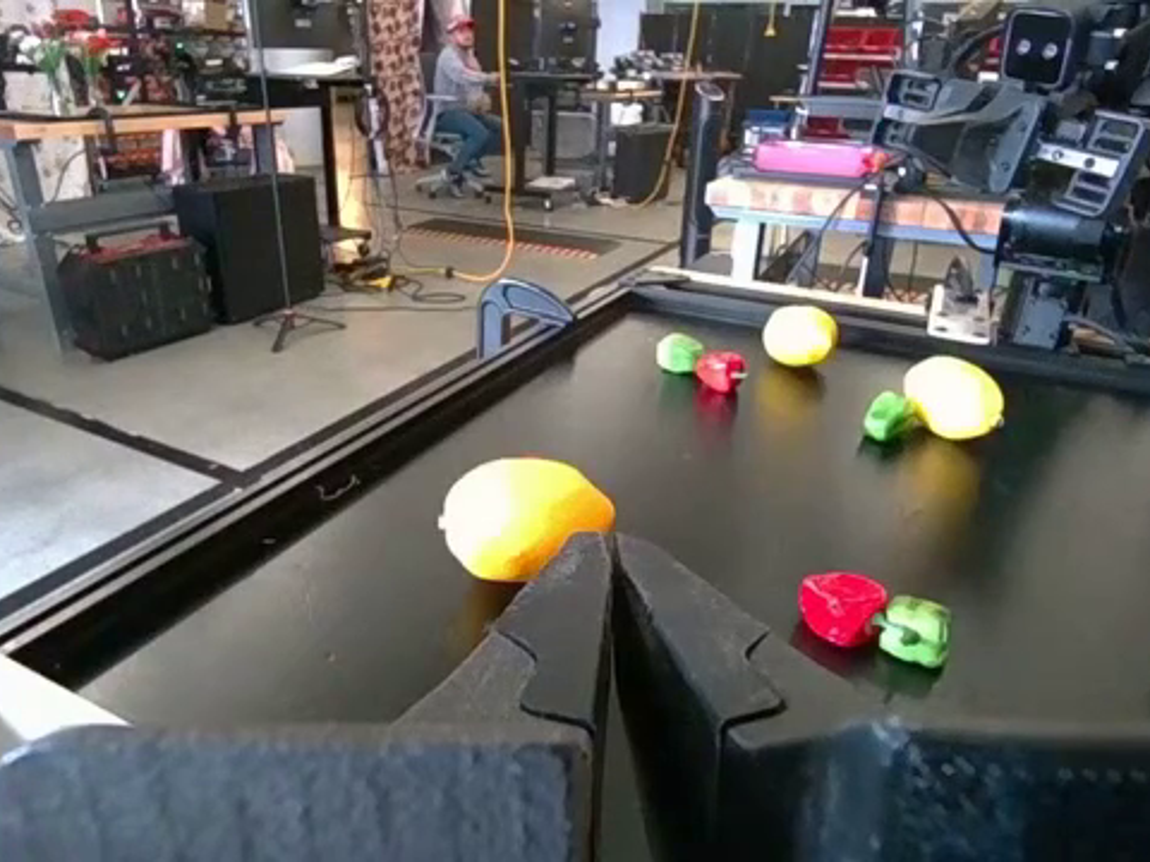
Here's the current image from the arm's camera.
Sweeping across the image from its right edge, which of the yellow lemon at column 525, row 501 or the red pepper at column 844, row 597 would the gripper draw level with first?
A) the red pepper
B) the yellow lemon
A)
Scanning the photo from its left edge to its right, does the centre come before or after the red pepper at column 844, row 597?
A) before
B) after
A)
